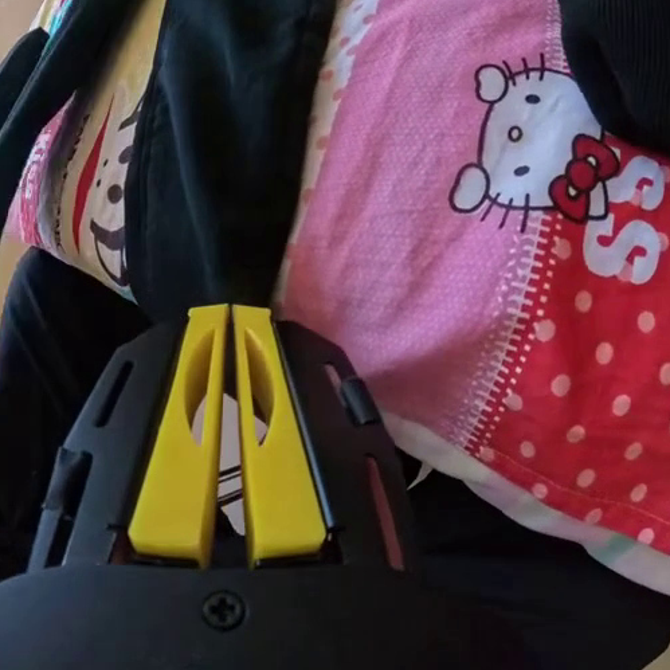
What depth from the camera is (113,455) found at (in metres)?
0.064

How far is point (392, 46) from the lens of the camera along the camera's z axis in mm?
188

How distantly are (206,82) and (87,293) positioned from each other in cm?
36.8

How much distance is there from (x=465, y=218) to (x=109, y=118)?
38.7cm

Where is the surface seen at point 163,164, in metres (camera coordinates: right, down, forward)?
(-0.123, -0.129, 0.242)

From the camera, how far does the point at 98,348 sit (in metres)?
0.453

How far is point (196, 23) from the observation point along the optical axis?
9.61 inches

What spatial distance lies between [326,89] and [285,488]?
227 millimetres

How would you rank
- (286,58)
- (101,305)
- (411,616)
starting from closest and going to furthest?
(411,616)
(286,58)
(101,305)

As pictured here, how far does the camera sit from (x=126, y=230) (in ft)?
0.860

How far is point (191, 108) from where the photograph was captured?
221 mm

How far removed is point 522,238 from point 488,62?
98 mm

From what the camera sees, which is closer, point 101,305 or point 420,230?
point 420,230

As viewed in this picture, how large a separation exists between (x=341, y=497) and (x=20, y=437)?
0.502m

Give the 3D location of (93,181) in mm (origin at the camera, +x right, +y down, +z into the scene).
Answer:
(-249, -166, 321)

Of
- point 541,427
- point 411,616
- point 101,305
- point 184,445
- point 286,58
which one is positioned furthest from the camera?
point 101,305

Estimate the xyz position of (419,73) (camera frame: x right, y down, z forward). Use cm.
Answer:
(5.5, -13.9, 17.9)

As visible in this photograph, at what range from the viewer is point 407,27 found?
0.602 feet

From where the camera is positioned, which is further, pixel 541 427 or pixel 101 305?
pixel 101 305

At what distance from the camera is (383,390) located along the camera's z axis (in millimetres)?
191

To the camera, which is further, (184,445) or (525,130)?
(525,130)

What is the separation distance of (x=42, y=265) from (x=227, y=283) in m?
0.428

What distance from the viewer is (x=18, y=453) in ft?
1.139
